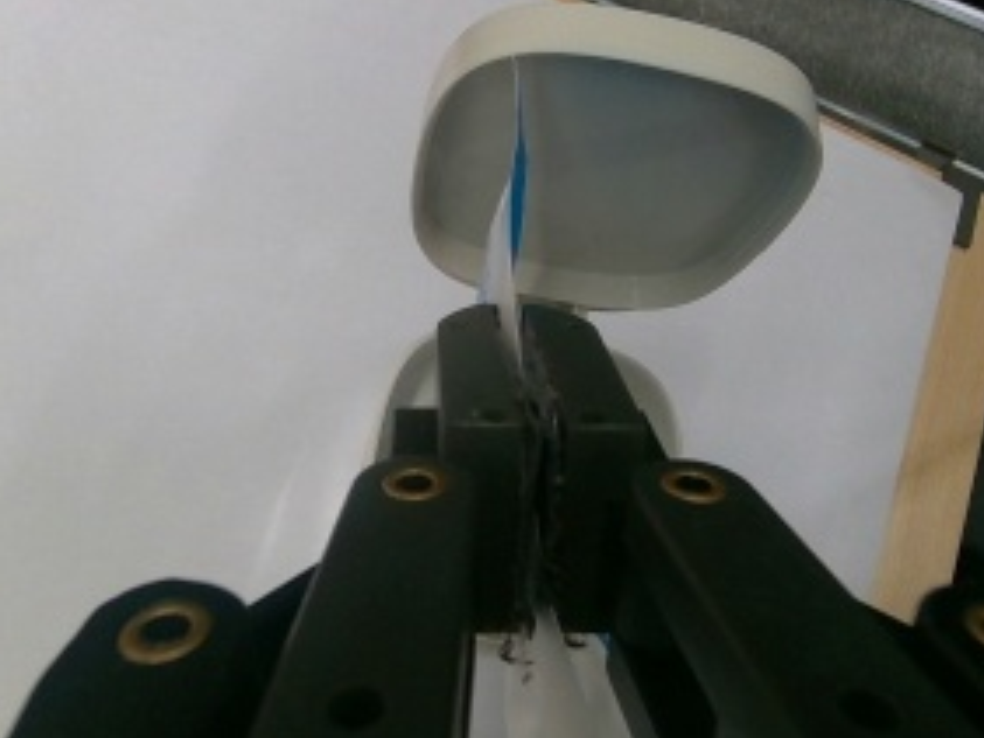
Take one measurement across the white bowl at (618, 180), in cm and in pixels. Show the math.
Real size ≈ 7.3 cm
Opposite edges: (425, 123), (803, 198)
Size in the image = √((803 - 425)² + (198 - 123)²) = 385 px
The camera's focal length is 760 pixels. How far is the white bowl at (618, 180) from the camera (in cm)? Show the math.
Depth = focal length · real size / size in the image = 760 · 7.3 / 385 = 14.4 cm
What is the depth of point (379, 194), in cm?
31.4
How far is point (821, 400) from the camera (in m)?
0.312
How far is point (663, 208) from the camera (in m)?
0.160
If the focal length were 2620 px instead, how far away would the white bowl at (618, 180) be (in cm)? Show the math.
Depth = focal length · real size / size in the image = 2620 · 7.3 / 385 = 49.7 cm
